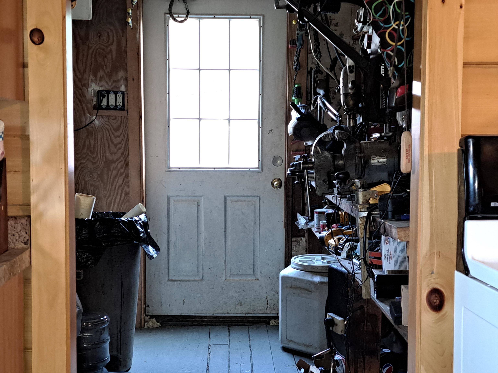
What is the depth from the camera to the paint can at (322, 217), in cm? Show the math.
Opposite edges: (330, 209), (315, 231)
Real size across the line of sight ≈ 15.0 cm
Apparent size = √((330 − 315)² + (231 − 209)²) = 27 px
Focal length ≈ 350 px
Depth = focal length × real size ÷ apparent size = 350 × 15.0 ÷ 27 = 194.4 cm
